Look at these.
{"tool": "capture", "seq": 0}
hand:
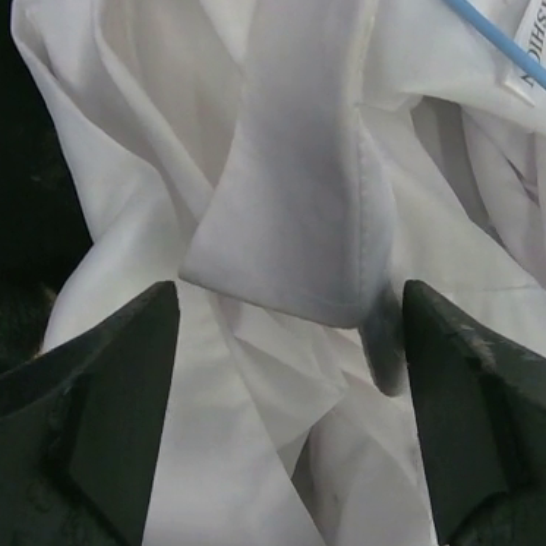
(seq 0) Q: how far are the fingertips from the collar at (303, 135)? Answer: 4.8 centimetres
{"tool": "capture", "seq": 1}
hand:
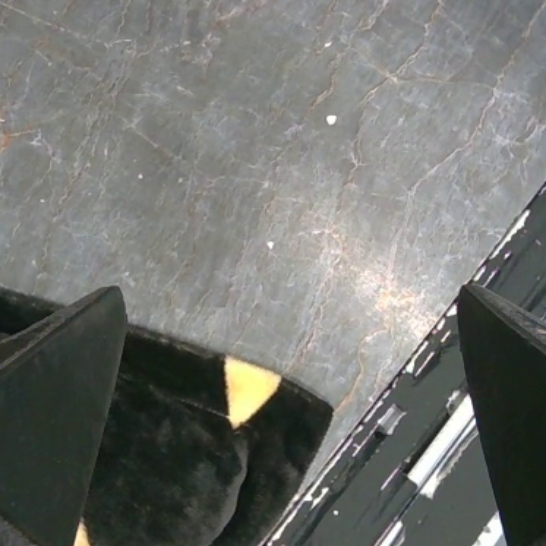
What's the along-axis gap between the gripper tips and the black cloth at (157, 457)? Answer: 1.6 centimetres
